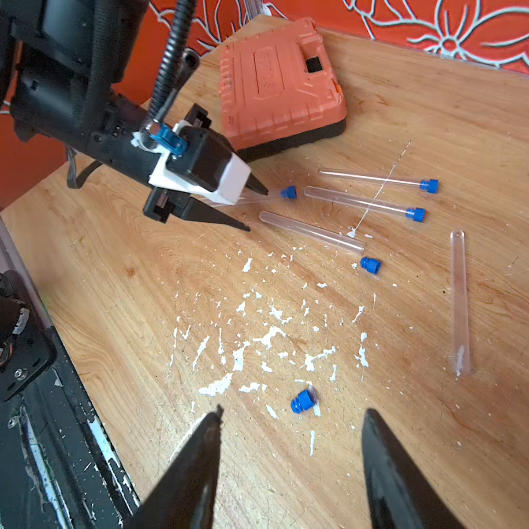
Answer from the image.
Q1. The bare tube at (459, 298) — how far ahead of the fingertips along the approach axis?
A) 0.092 m
B) 0.201 m
A1. B

Q2. Q: lateral offset of the bare tube at (459, 298) from the end effector's fingertips.
A) 0.174 m right
B) 0.174 m left
A2. A

